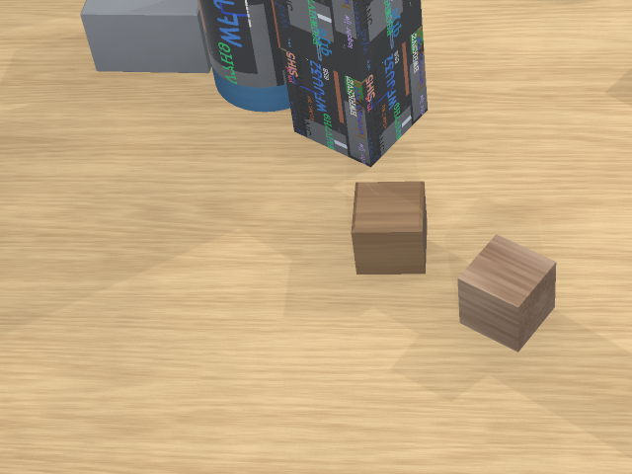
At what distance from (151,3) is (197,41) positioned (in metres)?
0.028

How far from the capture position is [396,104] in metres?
0.610

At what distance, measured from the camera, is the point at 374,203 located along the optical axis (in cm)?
56.1

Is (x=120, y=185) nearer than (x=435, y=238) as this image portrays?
No

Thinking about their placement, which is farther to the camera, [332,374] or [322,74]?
[322,74]

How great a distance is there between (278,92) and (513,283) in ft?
0.553

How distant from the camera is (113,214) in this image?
2.011ft

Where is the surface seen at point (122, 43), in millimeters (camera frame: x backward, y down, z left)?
(-664, -92, 92)

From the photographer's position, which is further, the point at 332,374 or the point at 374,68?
the point at 374,68

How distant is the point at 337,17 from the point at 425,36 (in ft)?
0.399

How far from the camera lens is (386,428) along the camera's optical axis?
52.1 centimetres

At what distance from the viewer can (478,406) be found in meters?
0.523

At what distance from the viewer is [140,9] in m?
0.651

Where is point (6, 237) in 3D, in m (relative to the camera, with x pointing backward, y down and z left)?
(-0.610, 0.000, 0.136)

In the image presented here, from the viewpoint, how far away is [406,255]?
0.561m

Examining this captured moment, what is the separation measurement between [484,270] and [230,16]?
0.168 metres

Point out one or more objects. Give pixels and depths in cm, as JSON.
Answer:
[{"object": "block", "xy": [507, 292], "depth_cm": 52.4}]

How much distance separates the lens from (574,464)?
1.644 ft
